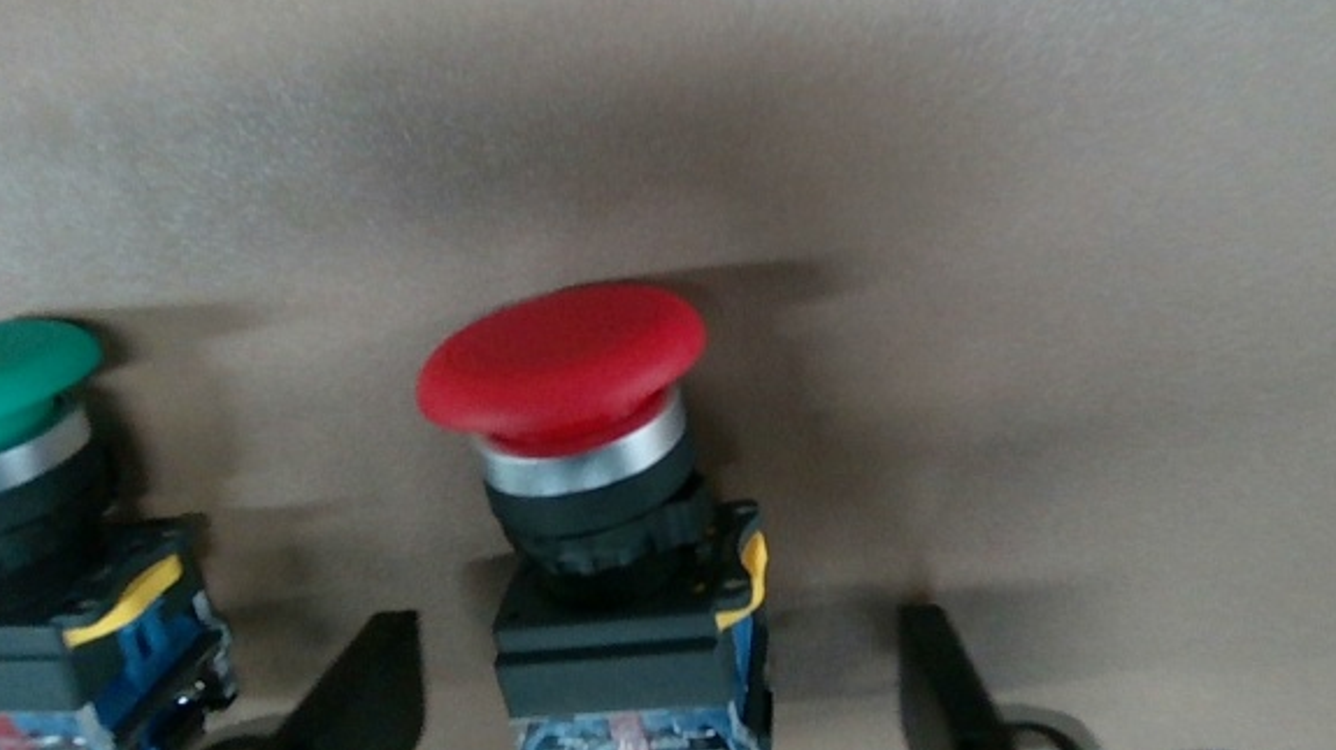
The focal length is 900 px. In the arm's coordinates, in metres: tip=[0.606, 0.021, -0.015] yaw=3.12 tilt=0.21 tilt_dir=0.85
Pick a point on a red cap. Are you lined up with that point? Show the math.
Red cap: at (563, 361)
Going straight down, the gripper lands at: (659, 632)
Error right in the picture: about -0.006 m
Error up in the picture: about 0.062 m
Picture right, in the arm's axes = (cos(yaw), sin(yaw)) = (cos(3.12), sin(3.12)) = (-1.000, 0.022)
Picture up, in the arm's axes = (-sin(yaw), cos(yaw)) = (-0.022, -1.000)
Move = error right * picture right + error up * picture up = -0.006 * (-1.000, 0.022) + 0.062 * (-0.022, -1.000) = (0.005, -0.062) m
Target = tip + move = (0.606, 0.021) + (0.005, -0.062) = (0.611, -0.041) m
Length of the move = sqrt(0.005^2 + (-0.062)^2) = 0.062 m
Lined up (within 0.02 m)? 0.062 >= 0.02, so no
